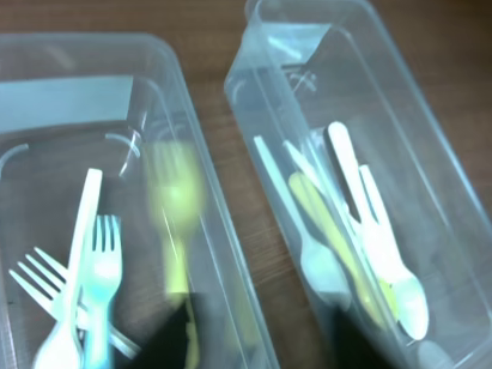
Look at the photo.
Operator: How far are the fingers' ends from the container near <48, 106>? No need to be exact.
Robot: About 0.24 m
